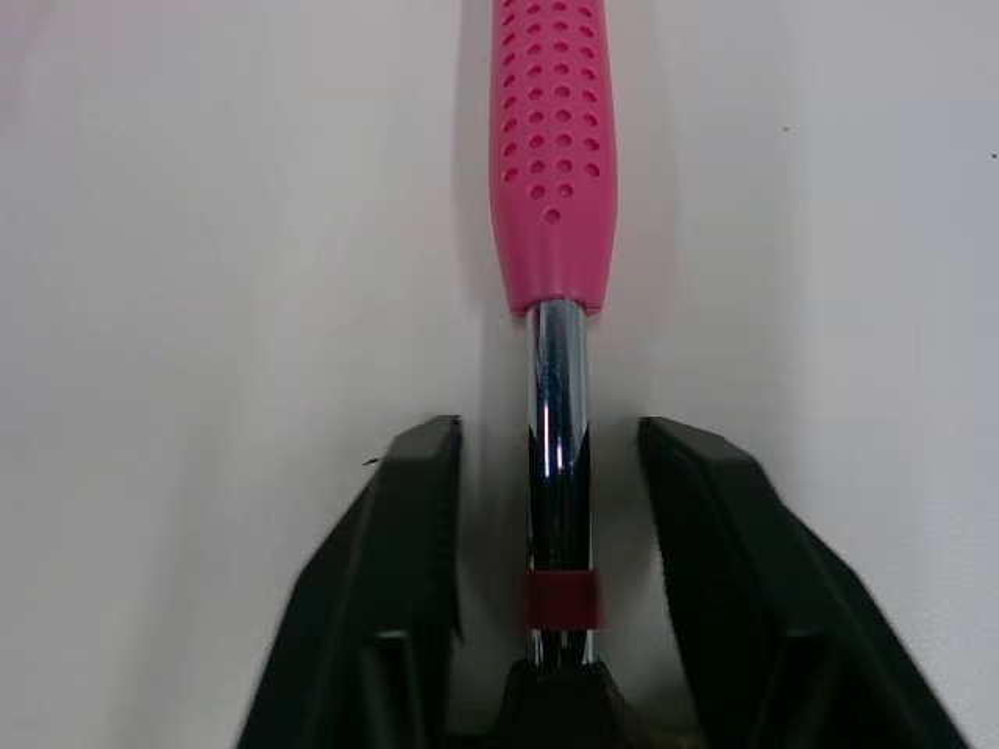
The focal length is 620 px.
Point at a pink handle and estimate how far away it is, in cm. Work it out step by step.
Position in the image: (553, 163)
Edge pixels: (490, 156), (614, 156)
Size in the image = 614 − 490 = 124 px
Actual size ≈ 2.0 cm
Distance = focal length × actual size / size in the image = 620 × 2.0 / 124 = 10.0 cm
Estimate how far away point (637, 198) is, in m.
0.11
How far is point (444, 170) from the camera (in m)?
0.11
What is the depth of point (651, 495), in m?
0.09
